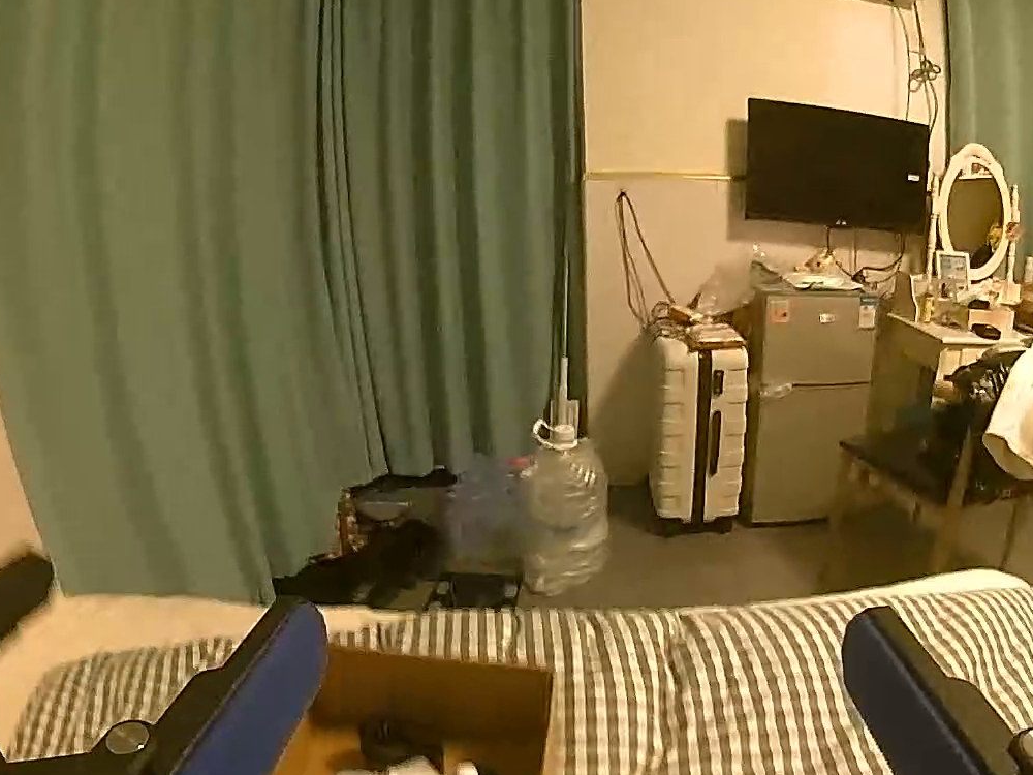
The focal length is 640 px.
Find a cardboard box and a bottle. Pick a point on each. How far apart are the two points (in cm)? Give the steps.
Cardboard box: at (493, 711), depth ≈ 48.4 cm
Bottle: at (567, 538), depth ≈ 182.9 cm
Difference in the image plane ≈ 10.2 cm
Depth difference = 182.9 − 48.4 = 134.5 cm
Total distance = √(difference in the image plane² + depth difference²) = √(10.2² + 134.5²) = 134.9 cm
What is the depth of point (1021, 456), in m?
1.141
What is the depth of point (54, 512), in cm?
77.6
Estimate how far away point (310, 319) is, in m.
2.023
